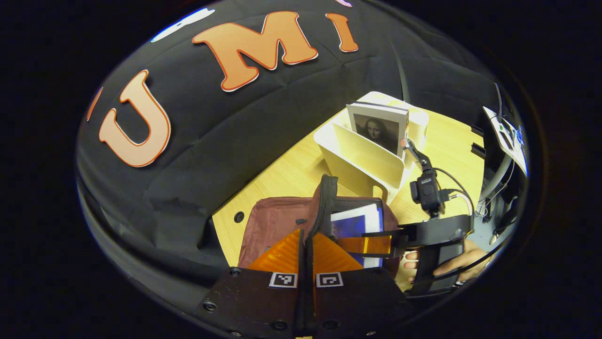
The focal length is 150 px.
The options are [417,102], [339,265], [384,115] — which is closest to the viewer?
[339,265]

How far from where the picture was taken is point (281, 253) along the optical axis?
9.8 centimetres

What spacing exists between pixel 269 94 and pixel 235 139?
0.20m

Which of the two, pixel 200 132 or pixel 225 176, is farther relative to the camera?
pixel 225 176

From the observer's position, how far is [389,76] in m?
0.64

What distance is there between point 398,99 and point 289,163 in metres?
0.53

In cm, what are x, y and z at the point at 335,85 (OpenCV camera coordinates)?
(14.4, -40.3, 51.3)

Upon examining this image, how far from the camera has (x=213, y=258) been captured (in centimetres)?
47.4

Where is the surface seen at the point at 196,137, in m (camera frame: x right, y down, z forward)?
(-0.311, -0.119, 0.360)

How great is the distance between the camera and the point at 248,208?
55.3cm

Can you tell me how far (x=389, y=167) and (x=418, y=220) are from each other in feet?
0.64

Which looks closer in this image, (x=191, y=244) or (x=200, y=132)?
(x=200, y=132)

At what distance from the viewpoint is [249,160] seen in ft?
1.78

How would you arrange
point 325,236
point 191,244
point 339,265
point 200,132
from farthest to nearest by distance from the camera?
point 191,244 > point 200,132 > point 325,236 > point 339,265

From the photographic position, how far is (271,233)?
0.37 metres

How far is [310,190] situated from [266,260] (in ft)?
1.41

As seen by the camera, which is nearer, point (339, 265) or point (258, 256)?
point (339, 265)

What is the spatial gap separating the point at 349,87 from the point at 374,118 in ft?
1.24

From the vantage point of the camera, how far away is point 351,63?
0.44 meters

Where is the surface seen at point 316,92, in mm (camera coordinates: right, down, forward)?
(61, -340, 490)

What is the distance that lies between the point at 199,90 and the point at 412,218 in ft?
2.30

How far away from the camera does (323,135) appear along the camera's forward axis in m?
0.42

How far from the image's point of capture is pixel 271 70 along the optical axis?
1.132 ft
